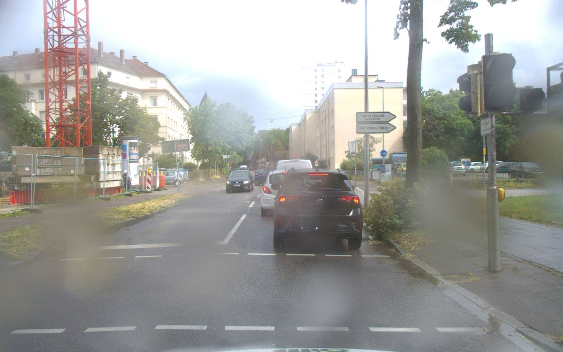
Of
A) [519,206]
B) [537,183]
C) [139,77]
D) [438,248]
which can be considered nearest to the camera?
[438,248]

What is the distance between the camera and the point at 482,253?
314 inches

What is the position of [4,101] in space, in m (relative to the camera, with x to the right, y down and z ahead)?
(-25.34, -6.14, 42.66)

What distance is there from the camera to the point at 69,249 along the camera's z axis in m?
10.2

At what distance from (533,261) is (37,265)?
28.0 feet

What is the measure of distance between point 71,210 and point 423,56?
46.0 feet

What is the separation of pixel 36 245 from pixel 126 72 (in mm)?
69165

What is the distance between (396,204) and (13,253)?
26.0 ft

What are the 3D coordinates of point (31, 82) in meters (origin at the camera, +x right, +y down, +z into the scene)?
(-38.20, -12.94, 71.10)

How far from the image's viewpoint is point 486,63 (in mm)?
6630

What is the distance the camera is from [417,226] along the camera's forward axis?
10.5 metres

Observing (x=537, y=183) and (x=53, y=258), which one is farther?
(x=537, y=183)

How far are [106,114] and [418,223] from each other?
3382 centimetres

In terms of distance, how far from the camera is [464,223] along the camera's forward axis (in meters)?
11.7

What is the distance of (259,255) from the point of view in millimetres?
8830

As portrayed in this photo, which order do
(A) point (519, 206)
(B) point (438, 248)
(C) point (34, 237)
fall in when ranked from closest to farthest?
(B) point (438, 248) → (C) point (34, 237) → (A) point (519, 206)

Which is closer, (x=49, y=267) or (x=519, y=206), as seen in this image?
(x=49, y=267)

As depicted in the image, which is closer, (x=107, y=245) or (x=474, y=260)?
(x=474, y=260)

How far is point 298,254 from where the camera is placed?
29.2ft

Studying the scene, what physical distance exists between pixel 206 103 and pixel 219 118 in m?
2.67

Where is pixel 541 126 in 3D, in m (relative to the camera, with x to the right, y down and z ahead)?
(43.08, -7.50, 79.98)

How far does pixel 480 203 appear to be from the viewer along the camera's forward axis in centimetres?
1612

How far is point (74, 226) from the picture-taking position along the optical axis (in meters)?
12.4
